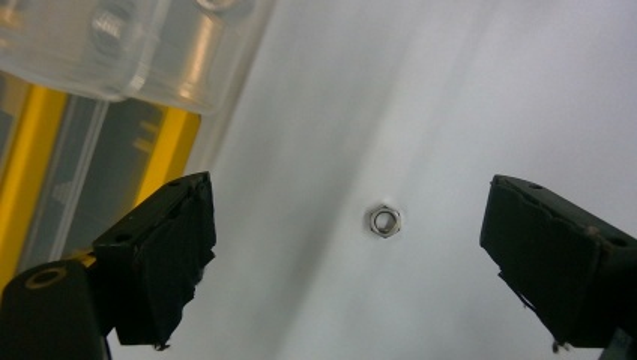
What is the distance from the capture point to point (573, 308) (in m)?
0.066

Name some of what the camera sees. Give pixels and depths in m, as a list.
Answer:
- steel nut (385,221): 0.239 m
- white worktop (466,90): 0.227 m

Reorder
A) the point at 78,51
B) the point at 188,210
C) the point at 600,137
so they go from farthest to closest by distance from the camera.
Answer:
the point at 600,137 > the point at 78,51 > the point at 188,210

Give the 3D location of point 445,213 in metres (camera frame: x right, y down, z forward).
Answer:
(0.091, 0.024, 0.233)

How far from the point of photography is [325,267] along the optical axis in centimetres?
24.8

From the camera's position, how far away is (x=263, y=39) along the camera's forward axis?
0.246m

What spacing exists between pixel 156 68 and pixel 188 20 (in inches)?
1.61

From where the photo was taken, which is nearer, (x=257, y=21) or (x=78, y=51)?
(x=78, y=51)

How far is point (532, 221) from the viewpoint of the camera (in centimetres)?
7.7

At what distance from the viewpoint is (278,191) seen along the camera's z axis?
0.821 feet

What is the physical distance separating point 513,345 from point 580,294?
8.28 inches

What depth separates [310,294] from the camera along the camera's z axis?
0.251m

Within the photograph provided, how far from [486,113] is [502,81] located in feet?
0.078

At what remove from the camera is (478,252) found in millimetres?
231

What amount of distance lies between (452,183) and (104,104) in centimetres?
22.0

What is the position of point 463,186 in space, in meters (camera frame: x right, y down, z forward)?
(0.103, 0.004, 0.230)

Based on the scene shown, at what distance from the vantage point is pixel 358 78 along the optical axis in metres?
0.237

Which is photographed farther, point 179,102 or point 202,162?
point 202,162
